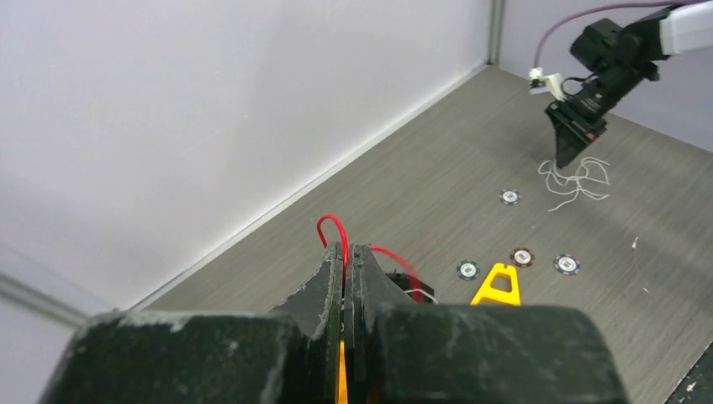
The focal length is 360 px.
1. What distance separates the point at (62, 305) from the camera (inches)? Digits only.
26.5
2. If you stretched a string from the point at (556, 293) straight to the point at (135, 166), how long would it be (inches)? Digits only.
29.6
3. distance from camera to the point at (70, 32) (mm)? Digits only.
477
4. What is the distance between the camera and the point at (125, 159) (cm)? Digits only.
60.9
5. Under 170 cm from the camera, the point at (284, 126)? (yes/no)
Yes.
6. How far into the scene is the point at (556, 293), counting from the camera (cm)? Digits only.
61.0
